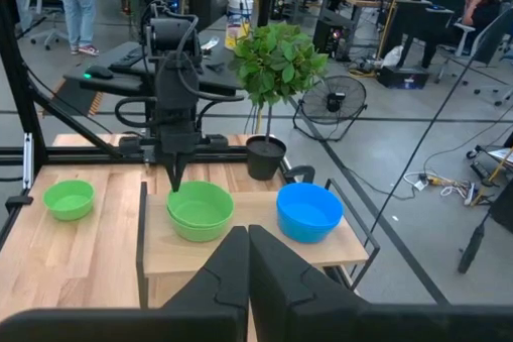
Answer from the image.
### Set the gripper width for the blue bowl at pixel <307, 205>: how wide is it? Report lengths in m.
0.115 meters wide.

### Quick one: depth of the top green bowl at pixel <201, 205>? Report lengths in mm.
Estimated at 628 millimeters.

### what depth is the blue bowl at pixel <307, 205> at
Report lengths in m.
Depth: 0.631 meters.

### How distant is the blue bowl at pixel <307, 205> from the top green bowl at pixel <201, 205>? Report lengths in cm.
Around 20.6 centimeters.

